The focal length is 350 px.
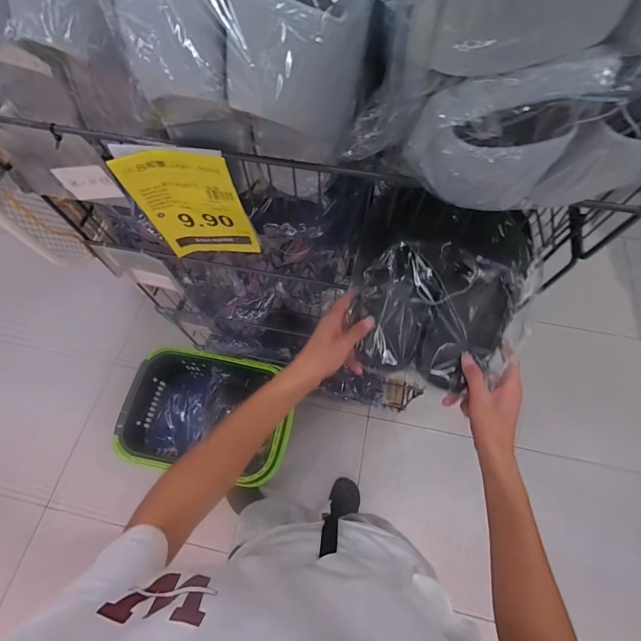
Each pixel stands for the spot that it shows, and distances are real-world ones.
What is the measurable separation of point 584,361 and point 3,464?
9.647ft

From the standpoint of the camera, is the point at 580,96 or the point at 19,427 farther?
the point at 19,427

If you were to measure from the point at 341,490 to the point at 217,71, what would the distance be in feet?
4.565

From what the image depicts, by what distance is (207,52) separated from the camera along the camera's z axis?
29.0cm

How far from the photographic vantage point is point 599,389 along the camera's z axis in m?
1.518

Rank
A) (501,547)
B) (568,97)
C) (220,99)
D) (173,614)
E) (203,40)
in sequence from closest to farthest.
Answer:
(568,97) < (173,614) < (203,40) < (220,99) < (501,547)

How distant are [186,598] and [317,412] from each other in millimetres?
1207

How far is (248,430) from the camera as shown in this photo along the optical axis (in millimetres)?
427

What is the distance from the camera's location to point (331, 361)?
17.78 inches

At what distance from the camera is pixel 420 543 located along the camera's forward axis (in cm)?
125.0

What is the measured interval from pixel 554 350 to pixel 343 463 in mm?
1162

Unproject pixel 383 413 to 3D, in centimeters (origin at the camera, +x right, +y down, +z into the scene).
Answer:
(27.2, 40.2, 150.5)

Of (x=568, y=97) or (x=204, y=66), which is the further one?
(x=204, y=66)

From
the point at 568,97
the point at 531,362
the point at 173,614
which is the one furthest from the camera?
the point at 531,362

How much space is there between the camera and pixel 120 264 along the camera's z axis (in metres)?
0.799

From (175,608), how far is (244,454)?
0.186 metres

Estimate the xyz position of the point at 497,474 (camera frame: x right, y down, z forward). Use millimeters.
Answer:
(215, 187, 422)

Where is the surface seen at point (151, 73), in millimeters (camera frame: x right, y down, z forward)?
(-152, -221, 312)

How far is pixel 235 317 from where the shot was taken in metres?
1.003

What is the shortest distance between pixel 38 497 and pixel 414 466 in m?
1.972

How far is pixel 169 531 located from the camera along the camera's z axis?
15.67 inches

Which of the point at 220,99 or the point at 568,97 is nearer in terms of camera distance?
the point at 568,97

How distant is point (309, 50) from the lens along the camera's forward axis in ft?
0.909
